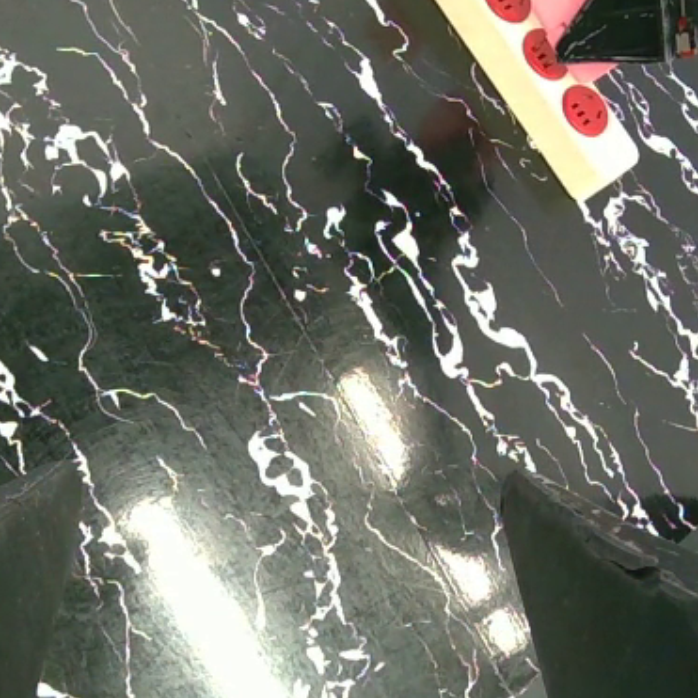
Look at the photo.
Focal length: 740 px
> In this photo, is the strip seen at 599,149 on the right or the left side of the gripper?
right
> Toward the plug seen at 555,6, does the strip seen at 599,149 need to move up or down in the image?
up
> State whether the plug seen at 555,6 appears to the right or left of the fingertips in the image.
right
